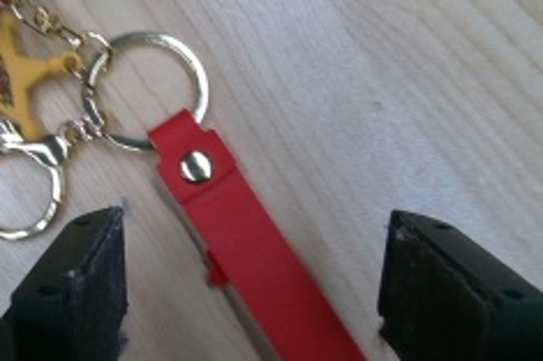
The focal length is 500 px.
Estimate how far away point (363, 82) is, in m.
0.126
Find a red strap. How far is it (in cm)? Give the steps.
Pixel: (255, 264)
Edges: (268, 338), (323, 300)
Apparent size = sqrt((323 - 268)^2 + (338 - 300)^2) = 67 px
Actual size: about 1.6 cm
Depth = focal length * actual size / apparent size = 500 * 1.6 / 67 = 11.9 cm
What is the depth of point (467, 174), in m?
0.127
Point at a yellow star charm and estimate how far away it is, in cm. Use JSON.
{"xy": [3, 72], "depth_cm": 12.0}
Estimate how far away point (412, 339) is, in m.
0.090
